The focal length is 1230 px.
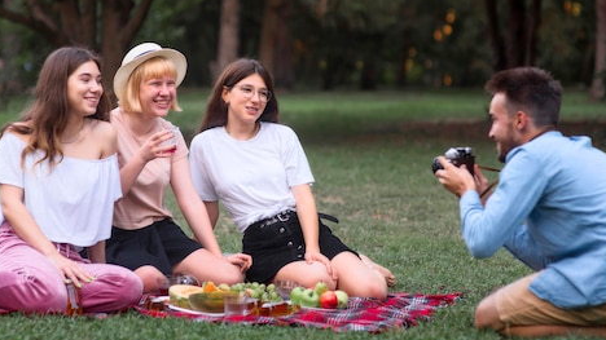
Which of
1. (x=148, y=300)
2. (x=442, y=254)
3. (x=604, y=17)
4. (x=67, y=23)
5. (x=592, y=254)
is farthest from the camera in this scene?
(x=604, y=17)

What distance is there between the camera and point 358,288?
22.3 feet

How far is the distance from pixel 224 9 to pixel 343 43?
12.8 metres

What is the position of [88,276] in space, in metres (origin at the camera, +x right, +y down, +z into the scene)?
(-1.08, 0.53, 6.19)

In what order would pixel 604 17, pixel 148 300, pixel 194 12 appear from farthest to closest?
pixel 194 12 → pixel 604 17 → pixel 148 300

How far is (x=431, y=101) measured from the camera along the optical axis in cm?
4059

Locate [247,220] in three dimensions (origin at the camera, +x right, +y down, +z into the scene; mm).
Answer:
(-317, 291, 7090)

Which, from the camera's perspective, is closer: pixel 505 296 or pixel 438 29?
pixel 505 296

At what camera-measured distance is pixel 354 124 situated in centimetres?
2638

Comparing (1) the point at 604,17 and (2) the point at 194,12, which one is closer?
(1) the point at 604,17

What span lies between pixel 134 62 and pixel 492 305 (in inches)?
96.6

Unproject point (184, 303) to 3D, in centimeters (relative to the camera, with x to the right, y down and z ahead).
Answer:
(-61, 69, 634)

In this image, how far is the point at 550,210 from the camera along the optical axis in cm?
554

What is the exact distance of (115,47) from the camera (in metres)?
19.8

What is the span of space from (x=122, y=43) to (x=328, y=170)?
5588 mm

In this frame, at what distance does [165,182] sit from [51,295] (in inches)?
48.0

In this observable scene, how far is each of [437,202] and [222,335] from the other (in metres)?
7.01

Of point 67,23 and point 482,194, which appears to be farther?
point 67,23

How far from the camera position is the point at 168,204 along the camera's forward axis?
487 inches

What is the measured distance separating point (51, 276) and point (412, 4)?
42.6m

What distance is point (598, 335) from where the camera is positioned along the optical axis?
5.61 metres

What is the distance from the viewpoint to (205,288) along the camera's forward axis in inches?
249

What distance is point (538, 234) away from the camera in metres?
5.64
